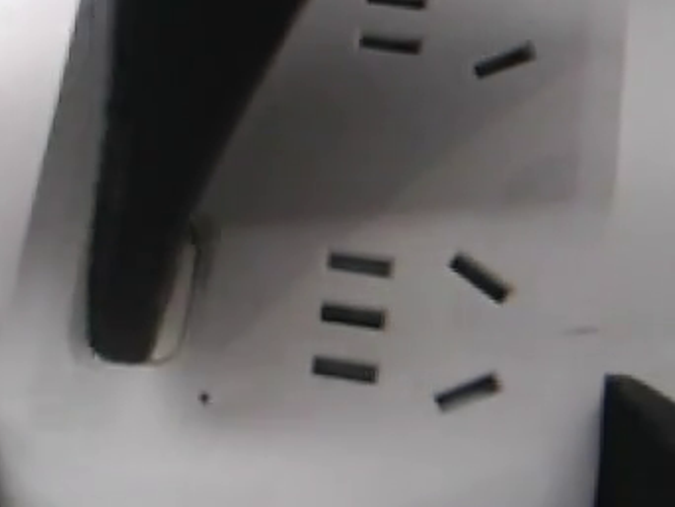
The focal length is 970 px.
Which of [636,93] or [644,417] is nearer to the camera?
[644,417]

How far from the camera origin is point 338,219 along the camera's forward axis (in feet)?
0.380

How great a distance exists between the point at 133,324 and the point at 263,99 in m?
0.034

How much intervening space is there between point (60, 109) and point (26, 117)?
0.110 feet

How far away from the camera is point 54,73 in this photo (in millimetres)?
151

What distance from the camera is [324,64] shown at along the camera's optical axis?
0.399ft

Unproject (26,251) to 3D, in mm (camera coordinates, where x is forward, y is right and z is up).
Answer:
(113, -37, 0)

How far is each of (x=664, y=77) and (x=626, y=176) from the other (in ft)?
0.059

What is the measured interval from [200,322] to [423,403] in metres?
0.027

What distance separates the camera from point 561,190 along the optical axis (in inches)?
4.68

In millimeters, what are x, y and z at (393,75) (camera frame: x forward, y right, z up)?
(122, 7, 22)

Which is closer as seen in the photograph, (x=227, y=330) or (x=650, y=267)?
(x=227, y=330)

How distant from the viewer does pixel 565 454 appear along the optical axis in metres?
0.110

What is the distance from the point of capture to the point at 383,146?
0.119m

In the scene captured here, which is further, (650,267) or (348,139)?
(650,267)

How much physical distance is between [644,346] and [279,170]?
6.3 centimetres

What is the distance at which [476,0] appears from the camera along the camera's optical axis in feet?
0.411

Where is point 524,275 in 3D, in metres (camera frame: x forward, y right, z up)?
(0.115, 0.022, -0.003)

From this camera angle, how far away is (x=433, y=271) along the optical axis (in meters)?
0.115

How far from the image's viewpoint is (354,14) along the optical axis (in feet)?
0.406

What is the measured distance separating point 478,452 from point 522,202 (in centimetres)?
3.0
